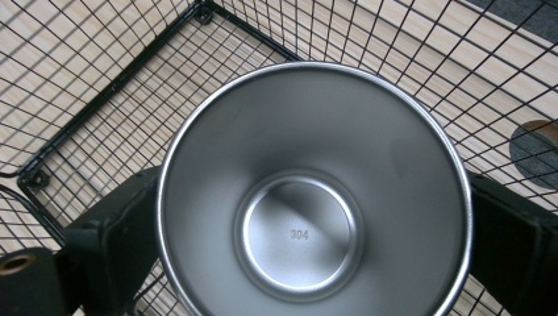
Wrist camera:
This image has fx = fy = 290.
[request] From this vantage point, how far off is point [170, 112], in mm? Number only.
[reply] 217
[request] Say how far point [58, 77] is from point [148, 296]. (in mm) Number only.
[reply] 187
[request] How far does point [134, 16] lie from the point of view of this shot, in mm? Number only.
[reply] 243
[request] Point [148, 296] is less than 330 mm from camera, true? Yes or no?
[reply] yes
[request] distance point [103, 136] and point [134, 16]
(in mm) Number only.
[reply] 109
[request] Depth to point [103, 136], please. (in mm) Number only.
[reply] 214
